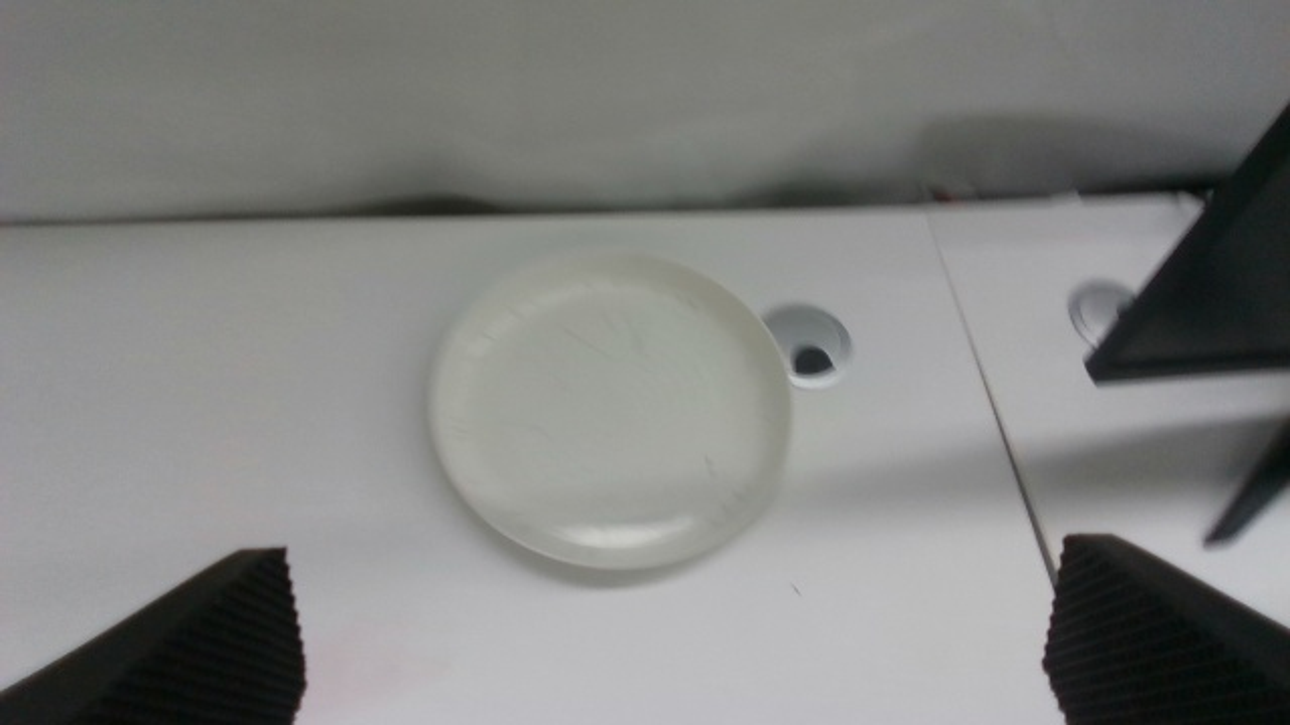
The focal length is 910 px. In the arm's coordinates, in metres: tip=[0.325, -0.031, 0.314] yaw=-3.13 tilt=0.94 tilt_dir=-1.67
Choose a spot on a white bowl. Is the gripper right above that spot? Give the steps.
White bowl: pixel (609, 409)
Where the gripper would land: below the picture
Offset right in the picture ≈ 0.017 m
Offset up in the picture ≈ 0.203 m
Picture right, in the arm's axes = (cos(yaw), sin(yaw)) = (cos(-3.13), sin(-3.13)) = (-1.000, -0.012)
Picture up, in the arm's axes = (-sin(yaw), cos(yaw)) = (0.012, -1.000)
Move = offset right * picture right + offset up * picture up = 0.017 * (-1.000, -0.012) + 0.203 * (0.012, -1.000) = (-0.015, -0.203) m
Goal = tip + move = (0.325, -0.031) + (-0.015, -0.203) = (0.310, -0.234) m
Distance to move = sqrt((-0.015)^2 + (-0.203)^2) = 0.204 m
Lined up (within 0.02 m)? 0.204 >= 0.02, so no
